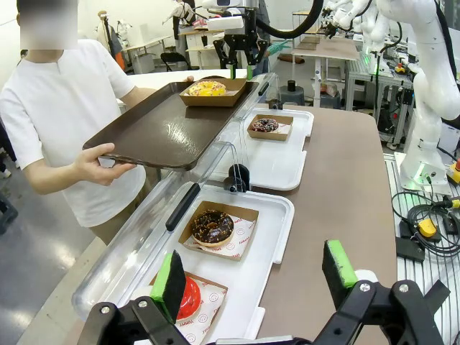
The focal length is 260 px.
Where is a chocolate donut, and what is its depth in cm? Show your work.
Position in the image: (213, 226)
Opposite edges: (191, 228), (233, 228)
Size in pixels = 233 - 191 = 42 px
Physical size ≈ 9.0 cm
Depth = focal length * physical size / size in pixels = 260 * 9.0 / 42 = 55.7 cm
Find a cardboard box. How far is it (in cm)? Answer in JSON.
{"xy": [237, 85], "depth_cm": 61.8}
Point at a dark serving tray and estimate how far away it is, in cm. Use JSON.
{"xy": [162, 133], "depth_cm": 53.1}
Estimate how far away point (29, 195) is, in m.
2.205
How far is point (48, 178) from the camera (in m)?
0.474
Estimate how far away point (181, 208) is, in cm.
37.0
